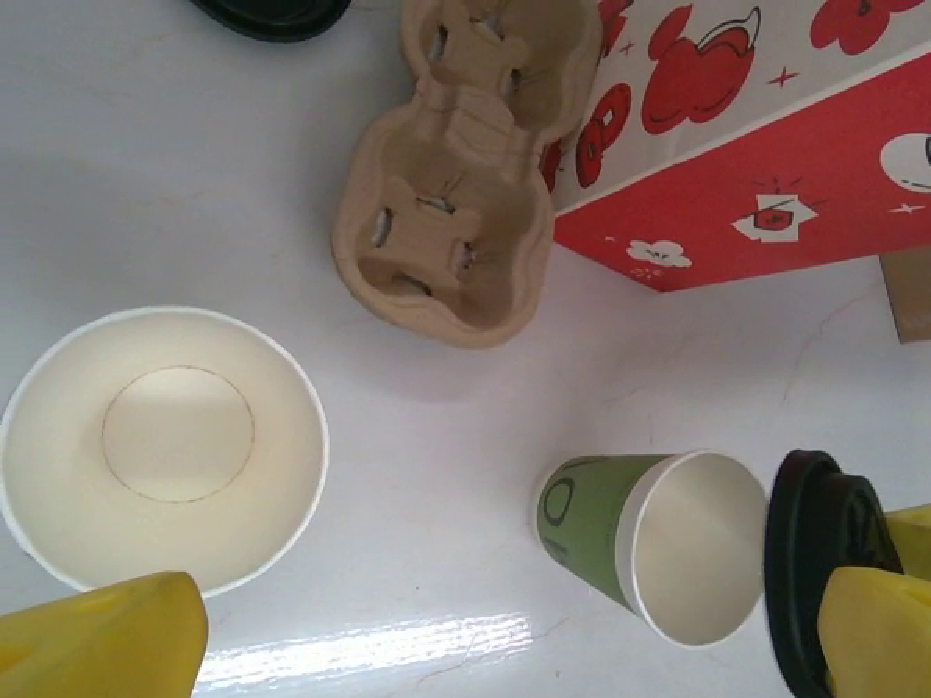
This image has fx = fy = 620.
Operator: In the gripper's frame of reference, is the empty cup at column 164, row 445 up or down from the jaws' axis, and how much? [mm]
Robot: For the arm to point straight at the empty cup at column 164, row 445, its up/down shift in the gripper frame is 72 millimetres down.
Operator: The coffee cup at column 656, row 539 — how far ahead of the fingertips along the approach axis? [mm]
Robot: Along where the gripper points, the separation between its tips and the coffee cup at column 656, row 539 is 187 millimetres.
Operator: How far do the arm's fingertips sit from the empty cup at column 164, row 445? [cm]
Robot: The gap between the jaw tips and the empty cup at column 164, row 445 is about 22.8 centimetres.
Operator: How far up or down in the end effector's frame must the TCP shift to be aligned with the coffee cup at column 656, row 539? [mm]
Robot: For the arm to point straight at the coffee cup at column 656, row 539, its up/down shift in the end effector's frame is 148 millimetres down.
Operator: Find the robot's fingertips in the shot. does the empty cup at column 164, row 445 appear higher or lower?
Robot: The empty cup at column 164, row 445 is higher in the shot.
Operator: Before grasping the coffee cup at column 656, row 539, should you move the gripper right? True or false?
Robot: true
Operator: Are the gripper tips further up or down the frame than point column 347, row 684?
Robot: The gripper tips are further up in the frame.
